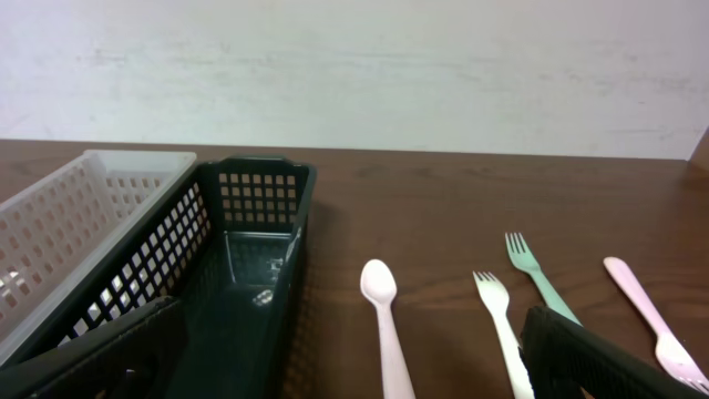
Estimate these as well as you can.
lateral correction for the white fork @ x=491, y=288 = right
viewer distance to the white fork @ x=491, y=288 = 0.336 m
